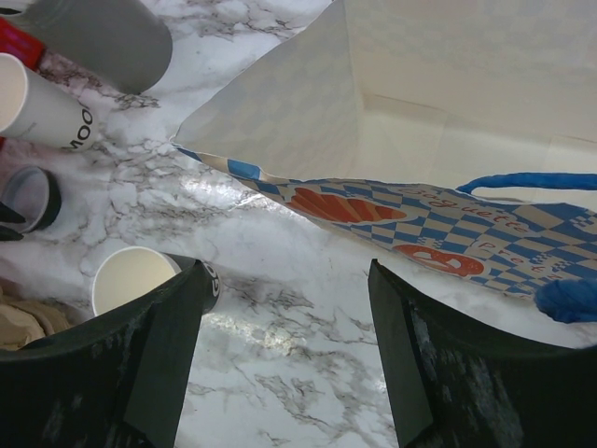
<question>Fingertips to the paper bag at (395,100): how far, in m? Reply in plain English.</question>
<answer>Straight-line range from the fingertips to the paper bag at (395,100): 0.295 m.</answer>
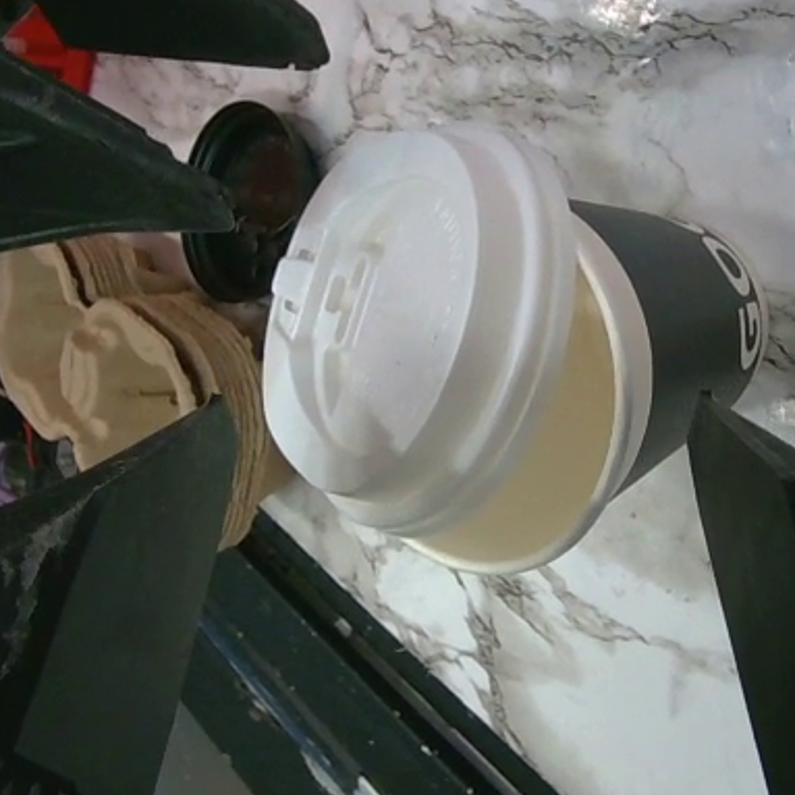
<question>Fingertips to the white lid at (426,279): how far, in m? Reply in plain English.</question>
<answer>Straight-line range from the fingertips to the white lid at (426,279): 0.028 m.</answer>
